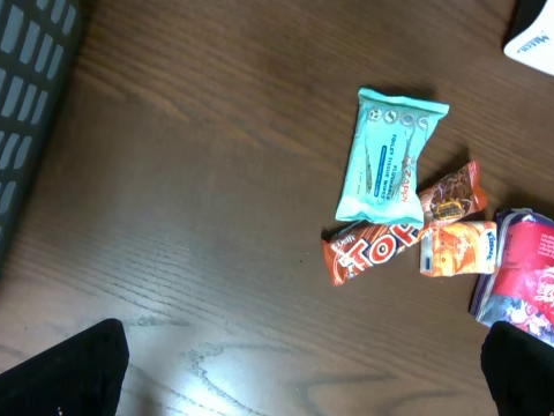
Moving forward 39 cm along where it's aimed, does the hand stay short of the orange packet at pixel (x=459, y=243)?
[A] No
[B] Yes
[A] No
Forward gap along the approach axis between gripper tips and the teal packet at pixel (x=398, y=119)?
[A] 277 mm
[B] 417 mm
[A] 277 mm
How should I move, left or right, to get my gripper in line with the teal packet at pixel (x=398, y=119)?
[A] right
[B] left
[A] right
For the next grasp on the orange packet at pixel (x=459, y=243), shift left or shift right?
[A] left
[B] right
[B] right
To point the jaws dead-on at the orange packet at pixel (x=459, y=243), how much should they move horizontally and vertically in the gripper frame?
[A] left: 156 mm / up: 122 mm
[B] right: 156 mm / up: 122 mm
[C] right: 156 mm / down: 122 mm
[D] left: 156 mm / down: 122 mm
[C] right: 156 mm / down: 122 mm
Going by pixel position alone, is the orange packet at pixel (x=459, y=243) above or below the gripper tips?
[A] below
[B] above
[B] above
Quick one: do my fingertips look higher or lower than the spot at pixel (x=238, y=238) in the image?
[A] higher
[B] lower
[B] lower
